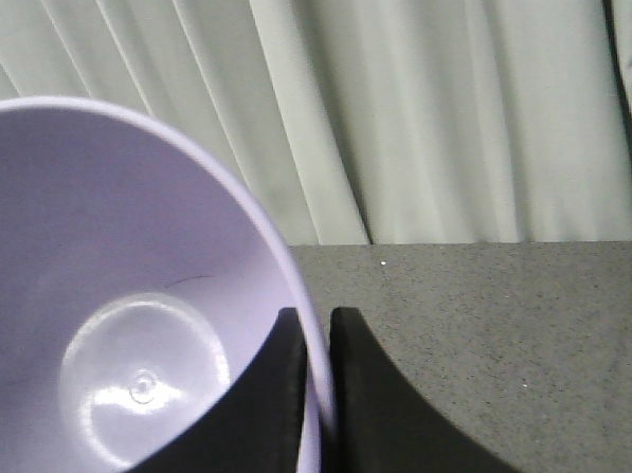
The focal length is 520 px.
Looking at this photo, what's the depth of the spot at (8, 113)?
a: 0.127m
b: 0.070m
a
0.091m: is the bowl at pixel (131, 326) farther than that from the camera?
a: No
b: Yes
b
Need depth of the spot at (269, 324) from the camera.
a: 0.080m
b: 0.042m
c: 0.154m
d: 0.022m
c
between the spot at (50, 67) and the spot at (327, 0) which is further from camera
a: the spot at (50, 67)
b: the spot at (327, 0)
a
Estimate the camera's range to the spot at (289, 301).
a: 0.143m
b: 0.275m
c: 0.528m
a
